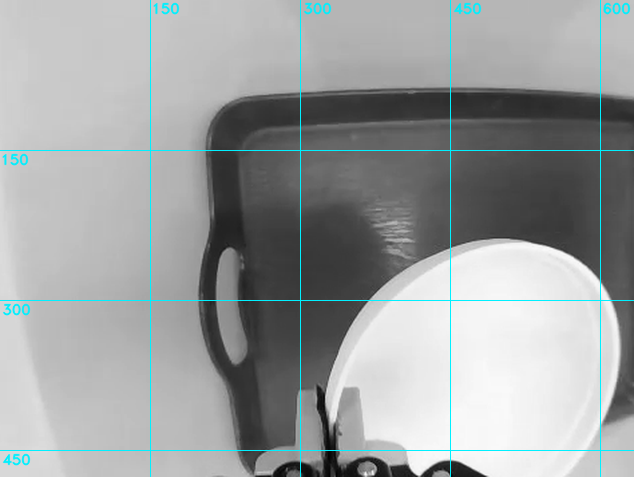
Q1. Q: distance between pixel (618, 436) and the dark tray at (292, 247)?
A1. 15.1 inches

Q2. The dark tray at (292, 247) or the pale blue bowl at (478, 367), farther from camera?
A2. The dark tray

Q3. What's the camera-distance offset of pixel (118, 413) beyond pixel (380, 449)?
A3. 9.7 inches

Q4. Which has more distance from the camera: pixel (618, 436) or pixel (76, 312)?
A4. Pixel (618, 436)

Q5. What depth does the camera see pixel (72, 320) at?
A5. 13.6 inches

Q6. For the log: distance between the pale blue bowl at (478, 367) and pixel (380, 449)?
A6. 3.0 inches

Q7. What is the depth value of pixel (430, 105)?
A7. 13.1 inches

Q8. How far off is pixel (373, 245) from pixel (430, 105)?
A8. 4.3 inches

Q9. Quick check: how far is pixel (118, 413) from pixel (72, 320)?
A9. 3.3 inches

